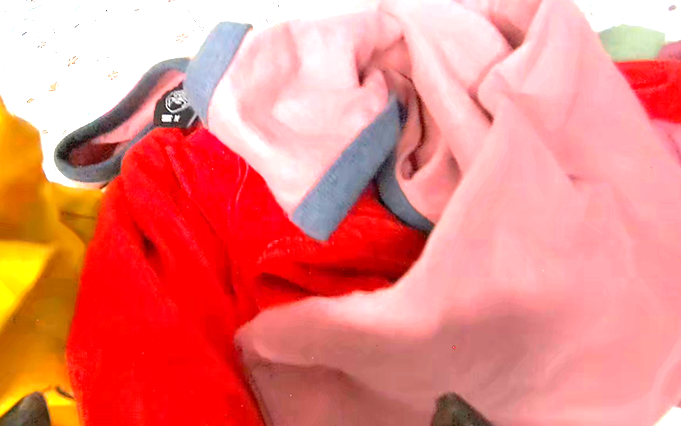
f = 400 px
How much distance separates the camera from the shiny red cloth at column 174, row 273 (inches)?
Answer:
5.4
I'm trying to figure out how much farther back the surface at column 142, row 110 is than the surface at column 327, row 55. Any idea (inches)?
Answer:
2.4
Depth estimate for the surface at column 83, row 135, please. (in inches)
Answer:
8.3
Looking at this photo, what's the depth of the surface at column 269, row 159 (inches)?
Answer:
5.8
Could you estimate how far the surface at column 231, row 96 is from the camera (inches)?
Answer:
5.5
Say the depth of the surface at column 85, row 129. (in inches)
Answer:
8.3
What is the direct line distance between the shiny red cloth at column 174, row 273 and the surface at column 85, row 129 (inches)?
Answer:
5.4
